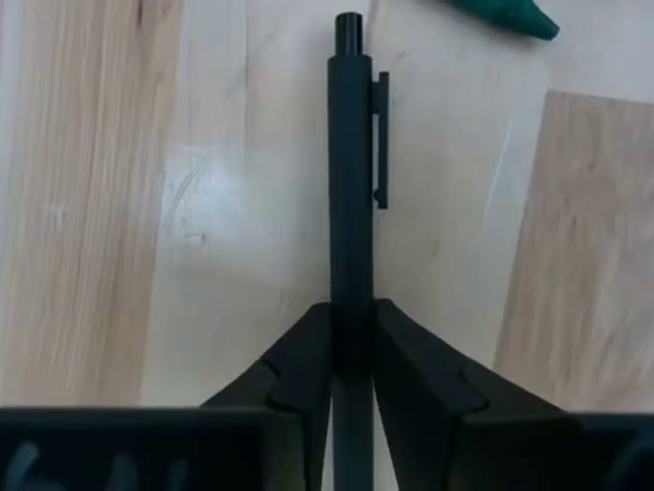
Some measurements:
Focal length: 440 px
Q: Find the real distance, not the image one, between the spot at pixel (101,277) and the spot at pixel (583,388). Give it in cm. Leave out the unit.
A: 9.9
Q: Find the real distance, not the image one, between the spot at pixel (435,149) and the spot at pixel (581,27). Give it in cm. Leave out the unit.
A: 3.0
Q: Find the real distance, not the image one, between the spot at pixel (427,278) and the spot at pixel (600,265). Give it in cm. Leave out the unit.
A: 3.2
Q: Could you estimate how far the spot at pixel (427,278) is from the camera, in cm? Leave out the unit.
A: 8.4
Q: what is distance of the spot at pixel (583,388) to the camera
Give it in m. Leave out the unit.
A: 0.088
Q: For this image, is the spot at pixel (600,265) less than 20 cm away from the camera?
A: Yes.
